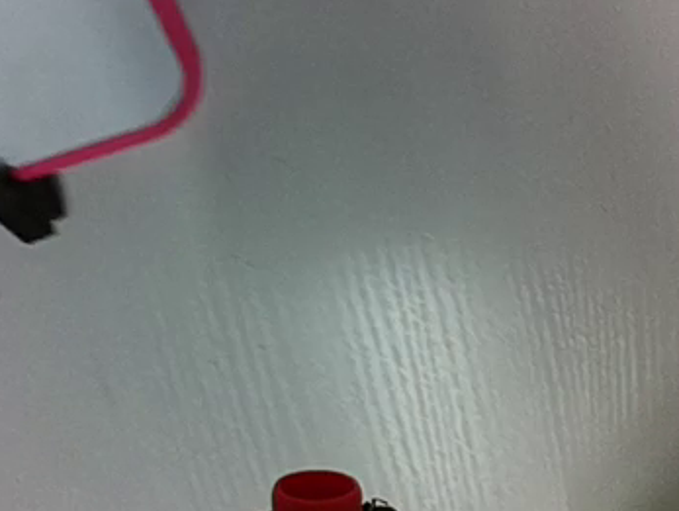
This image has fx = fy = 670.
How far off is the spot at (x=81, y=210) from whoever took this picture (inches)? Number only. Answer: 9.1
What depth would a depth sensor at the camera report for the spot at (x=652, y=210) (inches)? Number only. Answer: 8.6
please estimate depth for the spot at (x=59, y=10)
Report lengths in inches. Number only. Answer: 6.1
What is the distance between the camera and the spot at (x=188, y=220) (inches)? Number only. Answer: 9.0
What distance separates the spot at (x=599, y=100) from the camera (inches)? Number only. Answer: 8.2
What's the z-distance of the spot at (x=32, y=26) from the camera (inches)? Number only. Answer: 6.2
The spot at (x=544, y=294) is how far from the camera (inches)? Number only. Answer: 8.9
